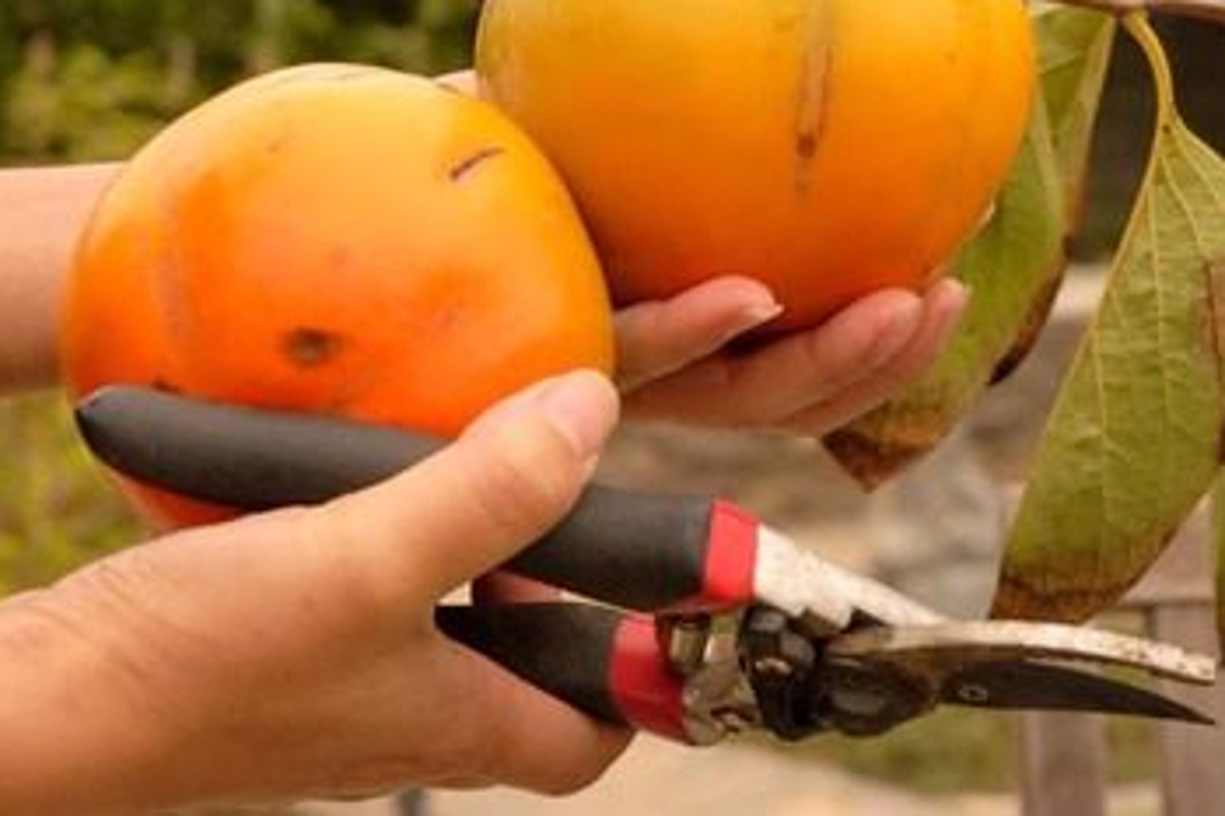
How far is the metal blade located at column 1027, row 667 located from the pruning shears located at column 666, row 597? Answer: 81 millimeters
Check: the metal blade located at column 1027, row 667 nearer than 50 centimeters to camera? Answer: No
